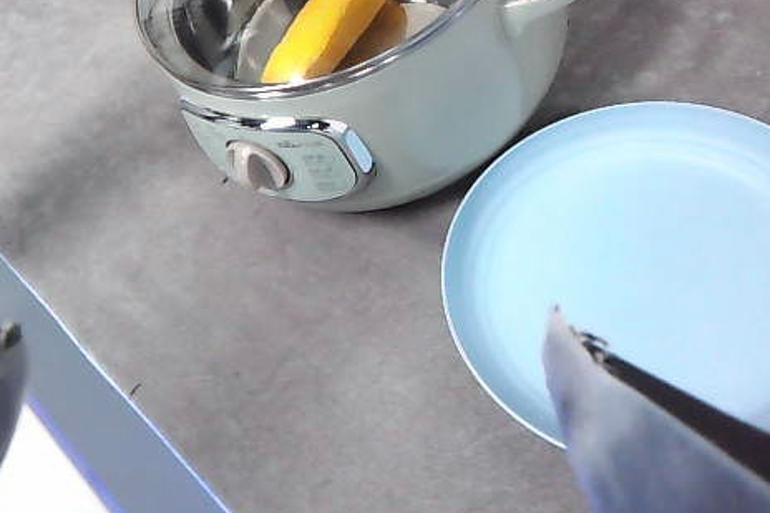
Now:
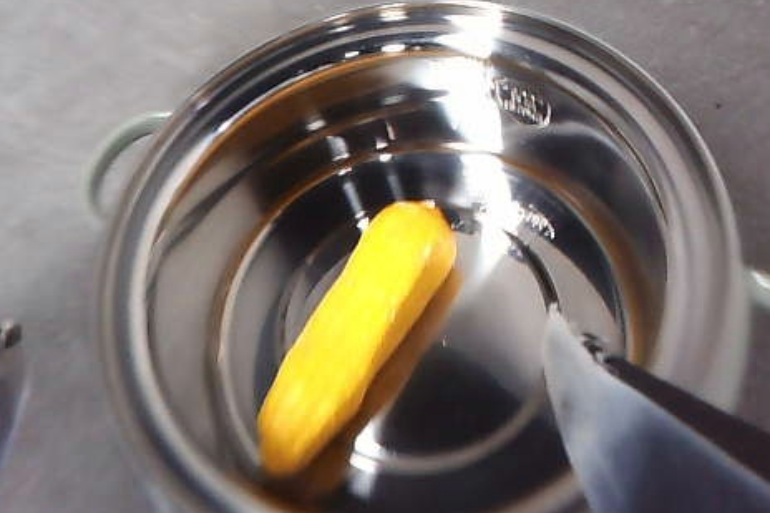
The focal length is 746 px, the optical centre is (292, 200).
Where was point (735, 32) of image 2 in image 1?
out of view
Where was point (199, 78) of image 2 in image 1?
out of view
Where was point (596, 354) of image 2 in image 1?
on the gripper
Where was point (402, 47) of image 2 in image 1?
out of view
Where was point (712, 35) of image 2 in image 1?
out of view
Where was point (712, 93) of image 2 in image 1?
out of view
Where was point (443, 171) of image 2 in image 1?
out of view
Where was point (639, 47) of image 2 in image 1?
out of view
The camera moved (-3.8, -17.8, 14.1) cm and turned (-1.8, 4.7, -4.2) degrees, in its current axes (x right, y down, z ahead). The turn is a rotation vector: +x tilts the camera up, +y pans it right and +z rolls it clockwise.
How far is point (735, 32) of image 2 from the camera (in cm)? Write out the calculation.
Match in image 1: out of view, so can't triangulate
Depth by eye ~ 42.8 cm
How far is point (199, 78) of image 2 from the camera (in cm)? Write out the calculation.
Match in image 1: out of view, so can't triangulate
Depth by eye ~ 53.3 cm
